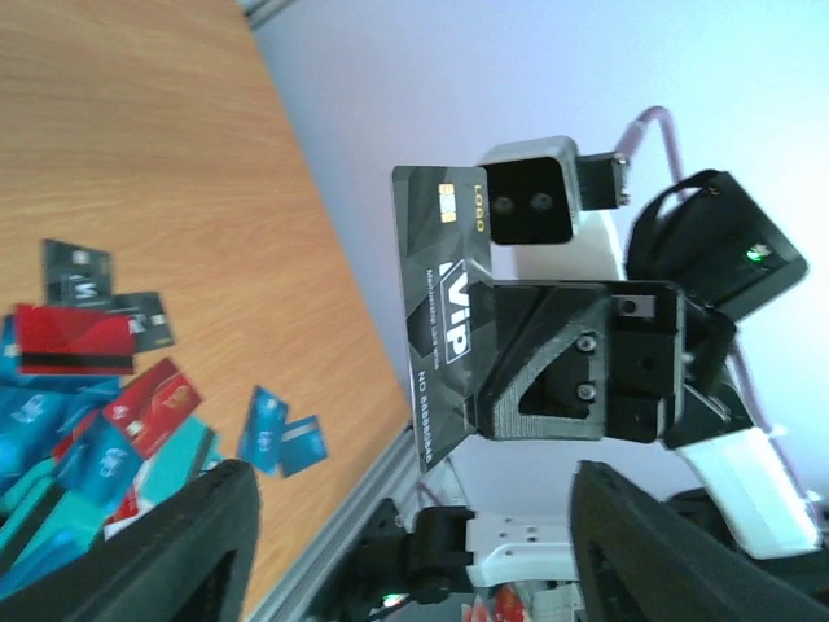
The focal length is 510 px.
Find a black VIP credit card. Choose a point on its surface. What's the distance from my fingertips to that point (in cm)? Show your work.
Where the fingertips would meet: at (413, 487), depth ≈ 9.5 cm
Black VIP credit card: at (442, 210), depth ≈ 14.2 cm
Forward = object depth − fingertip depth = 14.2 − 9.5 = 4.7 cm
Right of the fingertips ≈ 0.8 cm
Down from the fingertips ≈ -6.1 cm
Distance = √(forward² + right² + down²) = √(4.7² + 0.8² + (-6.1)²) = 7.7 cm
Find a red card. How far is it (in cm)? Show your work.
Position in the image: (153, 404)
Opposite edges: (131, 382), (175, 428)
Span in the image = √((175 − 131)² + (428 − 382)²) = 64 px
Actual span ≈ 5.4 cm
Distance = focal length × actual span / span in the image = 510 × 5.4 / 64 = 43.0 cm
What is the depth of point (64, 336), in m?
0.39
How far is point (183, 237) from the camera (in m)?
0.53
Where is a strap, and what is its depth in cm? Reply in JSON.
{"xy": [643, 236], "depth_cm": 28.4}
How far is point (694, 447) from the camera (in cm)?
34.4
